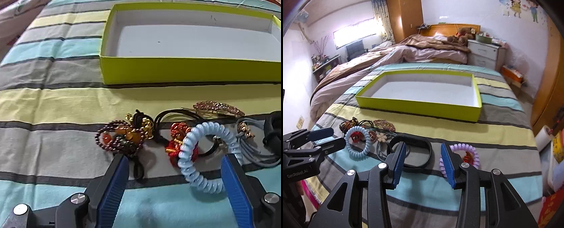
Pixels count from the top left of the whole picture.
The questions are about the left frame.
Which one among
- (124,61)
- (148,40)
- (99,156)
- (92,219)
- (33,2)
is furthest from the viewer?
(33,2)

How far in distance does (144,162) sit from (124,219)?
48 millimetres

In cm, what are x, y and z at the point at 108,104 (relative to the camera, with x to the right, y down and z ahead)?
(-3.1, -0.8, 19.4)

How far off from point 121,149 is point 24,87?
0.143 m

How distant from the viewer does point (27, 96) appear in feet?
0.649

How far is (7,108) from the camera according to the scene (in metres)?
0.186

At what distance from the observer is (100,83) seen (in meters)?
0.211

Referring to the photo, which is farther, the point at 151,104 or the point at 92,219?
the point at 151,104

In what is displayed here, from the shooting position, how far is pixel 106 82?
20.6 centimetres

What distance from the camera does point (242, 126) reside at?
160mm

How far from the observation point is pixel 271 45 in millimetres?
266

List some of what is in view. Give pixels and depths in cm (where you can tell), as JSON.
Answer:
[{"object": "dark bead bracelet", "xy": [118, 138]}, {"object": "lime-green open box", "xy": [206, 69], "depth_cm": 19.5}, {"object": "red ornament", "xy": [179, 138]}, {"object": "light-blue spiral hair tie", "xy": [206, 155]}]

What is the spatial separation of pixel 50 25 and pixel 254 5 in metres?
0.440

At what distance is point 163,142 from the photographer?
0.550 feet

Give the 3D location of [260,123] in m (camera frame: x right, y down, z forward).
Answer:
(0.115, 0.011, 0.175)

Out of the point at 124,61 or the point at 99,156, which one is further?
the point at 124,61

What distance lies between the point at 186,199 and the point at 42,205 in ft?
0.352

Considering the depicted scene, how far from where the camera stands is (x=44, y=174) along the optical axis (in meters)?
0.149
